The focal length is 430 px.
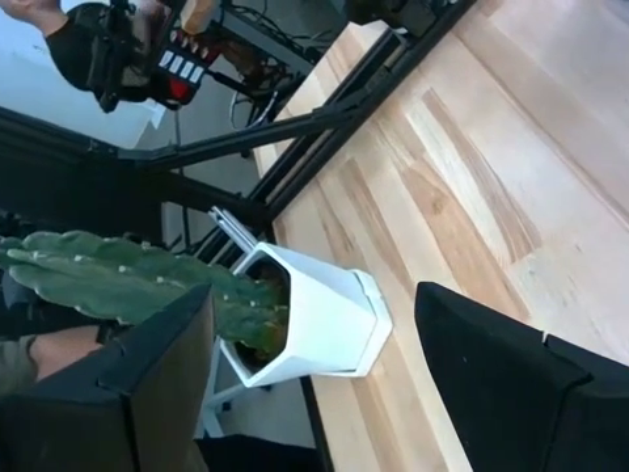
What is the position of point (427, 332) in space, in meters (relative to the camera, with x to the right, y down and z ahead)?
(0.026, 0.022, 0.101)

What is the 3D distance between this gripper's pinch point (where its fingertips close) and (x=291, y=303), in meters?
0.279

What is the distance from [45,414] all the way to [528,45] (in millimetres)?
498

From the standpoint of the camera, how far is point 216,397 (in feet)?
6.448

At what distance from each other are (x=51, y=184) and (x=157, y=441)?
53.7 cm

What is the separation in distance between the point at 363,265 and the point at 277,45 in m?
1.302

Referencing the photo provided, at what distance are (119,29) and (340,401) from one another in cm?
161.3

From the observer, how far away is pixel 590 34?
0.386 meters

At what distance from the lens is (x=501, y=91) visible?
1.442 ft

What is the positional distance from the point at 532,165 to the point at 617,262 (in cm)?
11.1

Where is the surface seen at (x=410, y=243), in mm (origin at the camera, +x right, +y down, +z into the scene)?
(106, 8, 480)

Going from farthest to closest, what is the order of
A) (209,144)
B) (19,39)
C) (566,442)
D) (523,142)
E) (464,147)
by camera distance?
(19,39) > (209,144) > (464,147) > (523,142) > (566,442)

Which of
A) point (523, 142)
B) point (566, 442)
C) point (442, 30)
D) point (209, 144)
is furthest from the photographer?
point (209, 144)

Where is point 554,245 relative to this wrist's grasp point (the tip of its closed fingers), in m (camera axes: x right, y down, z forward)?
(0.197, -0.009, 0.257)

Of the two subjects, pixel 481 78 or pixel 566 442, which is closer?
pixel 566 442

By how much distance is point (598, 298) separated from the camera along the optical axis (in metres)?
0.335

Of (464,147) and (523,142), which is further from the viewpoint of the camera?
(464,147)

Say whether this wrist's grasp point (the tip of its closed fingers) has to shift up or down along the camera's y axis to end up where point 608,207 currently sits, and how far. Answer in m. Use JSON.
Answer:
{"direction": "up", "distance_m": 0.040}

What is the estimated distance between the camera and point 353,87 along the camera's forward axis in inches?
23.56

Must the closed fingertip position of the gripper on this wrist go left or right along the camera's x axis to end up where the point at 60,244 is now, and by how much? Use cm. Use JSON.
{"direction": "left", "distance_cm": 20.4}

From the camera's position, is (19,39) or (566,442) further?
(19,39)

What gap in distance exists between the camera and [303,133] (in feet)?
1.879

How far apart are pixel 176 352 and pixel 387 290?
0.429m

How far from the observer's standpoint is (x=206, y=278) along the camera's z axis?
1.241 ft

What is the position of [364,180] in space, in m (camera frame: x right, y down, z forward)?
(0.065, -0.073, 0.560)

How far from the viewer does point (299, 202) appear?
2.155ft

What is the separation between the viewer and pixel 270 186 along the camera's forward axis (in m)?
0.698
